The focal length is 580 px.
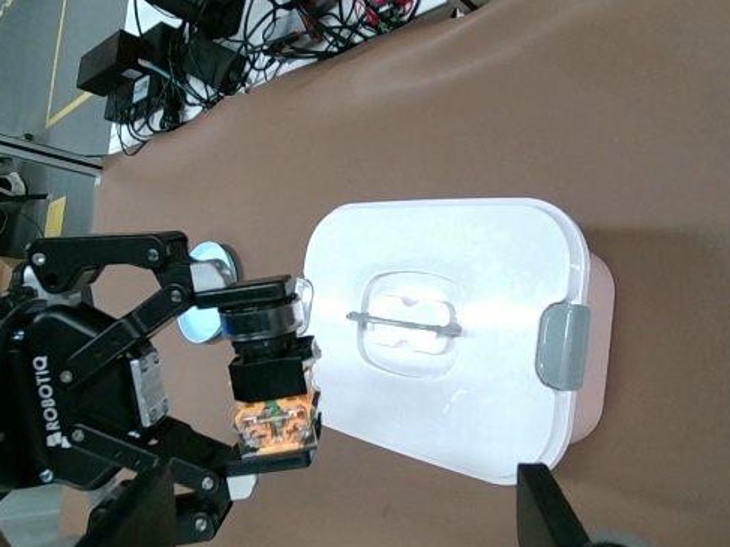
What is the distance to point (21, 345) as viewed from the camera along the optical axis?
0.24 meters

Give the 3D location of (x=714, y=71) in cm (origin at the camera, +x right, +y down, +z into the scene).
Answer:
(33.1, -19.2, 53.1)

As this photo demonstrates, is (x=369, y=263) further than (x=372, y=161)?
No

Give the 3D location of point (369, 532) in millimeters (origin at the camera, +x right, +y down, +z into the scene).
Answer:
(6, 329, 737)

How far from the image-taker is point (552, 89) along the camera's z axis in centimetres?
64.7

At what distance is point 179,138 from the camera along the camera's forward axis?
1239 mm

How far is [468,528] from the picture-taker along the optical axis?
25.27 inches

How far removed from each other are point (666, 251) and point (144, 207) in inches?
42.93

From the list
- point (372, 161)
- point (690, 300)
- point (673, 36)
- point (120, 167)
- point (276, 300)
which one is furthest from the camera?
point (120, 167)

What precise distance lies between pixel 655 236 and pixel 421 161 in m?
0.32

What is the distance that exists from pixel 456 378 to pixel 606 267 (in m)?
0.19

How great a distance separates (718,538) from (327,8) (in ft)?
2.87

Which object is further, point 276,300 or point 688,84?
point 688,84

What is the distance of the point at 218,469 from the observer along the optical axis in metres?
0.25

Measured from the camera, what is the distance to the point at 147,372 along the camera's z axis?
0.24 meters

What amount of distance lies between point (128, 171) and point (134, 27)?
339 millimetres

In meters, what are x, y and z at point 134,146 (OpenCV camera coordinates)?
(-0.539, -0.298, 1.365)

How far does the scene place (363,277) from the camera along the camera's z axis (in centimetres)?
59.6

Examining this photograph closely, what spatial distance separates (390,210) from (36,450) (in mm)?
403

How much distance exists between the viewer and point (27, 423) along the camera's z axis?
23.8 cm

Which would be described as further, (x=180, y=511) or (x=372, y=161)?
(x=372, y=161)

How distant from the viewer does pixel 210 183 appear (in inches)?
44.14

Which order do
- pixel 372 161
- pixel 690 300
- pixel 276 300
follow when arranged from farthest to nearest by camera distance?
pixel 372 161 → pixel 690 300 → pixel 276 300
